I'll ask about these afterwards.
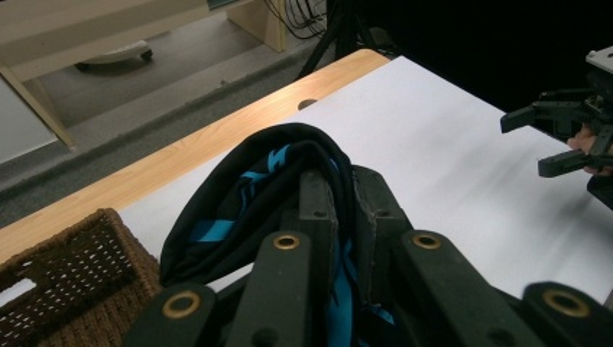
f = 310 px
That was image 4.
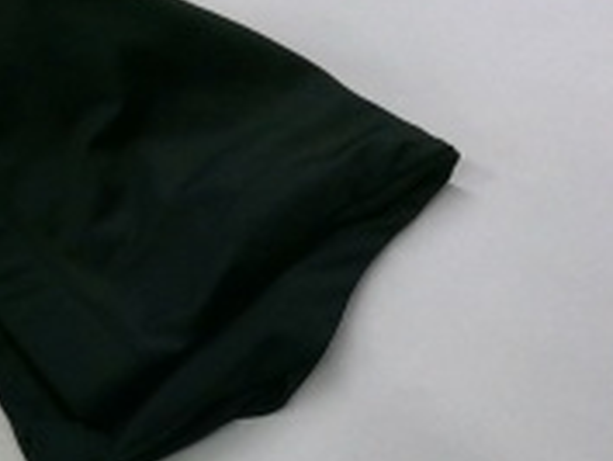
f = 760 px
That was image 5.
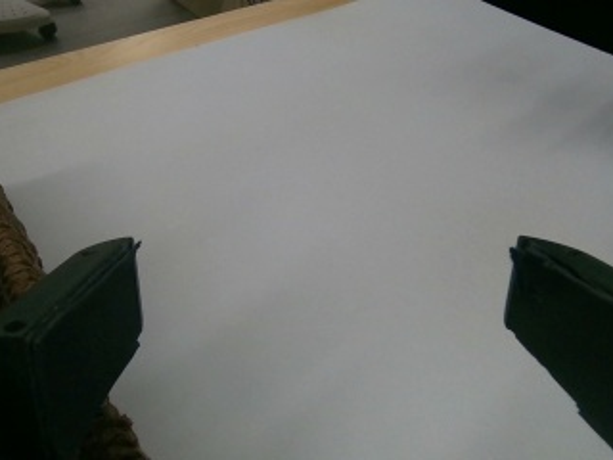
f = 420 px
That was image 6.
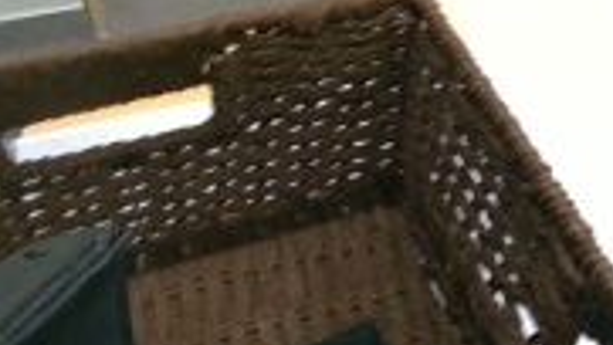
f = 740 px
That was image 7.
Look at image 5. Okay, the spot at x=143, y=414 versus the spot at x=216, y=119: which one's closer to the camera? The spot at x=143, y=414
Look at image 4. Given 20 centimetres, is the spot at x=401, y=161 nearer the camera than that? No
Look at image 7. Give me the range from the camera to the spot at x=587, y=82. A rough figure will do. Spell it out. Forty-five centimetres
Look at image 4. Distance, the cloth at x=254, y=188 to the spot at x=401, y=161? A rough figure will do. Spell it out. Forty-one centimetres
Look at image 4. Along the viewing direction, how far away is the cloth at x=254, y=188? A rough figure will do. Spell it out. Thirteen centimetres
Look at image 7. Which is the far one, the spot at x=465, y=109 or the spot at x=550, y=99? The spot at x=550, y=99
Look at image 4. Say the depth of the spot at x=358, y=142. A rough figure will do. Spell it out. Fifty-three centimetres
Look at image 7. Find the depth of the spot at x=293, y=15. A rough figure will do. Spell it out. Twenty-nine centimetres
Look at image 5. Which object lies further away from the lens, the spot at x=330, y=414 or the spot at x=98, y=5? The spot at x=98, y=5
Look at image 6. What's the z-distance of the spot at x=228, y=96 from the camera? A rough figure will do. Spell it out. Thirty-six centimetres
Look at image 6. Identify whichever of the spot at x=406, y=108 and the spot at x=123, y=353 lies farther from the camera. The spot at x=406, y=108
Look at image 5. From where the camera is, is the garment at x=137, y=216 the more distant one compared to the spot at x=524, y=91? No
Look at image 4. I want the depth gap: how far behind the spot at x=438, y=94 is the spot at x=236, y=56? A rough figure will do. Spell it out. One hundred eighteen centimetres
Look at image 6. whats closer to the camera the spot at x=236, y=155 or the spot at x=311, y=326 The spot at x=311, y=326
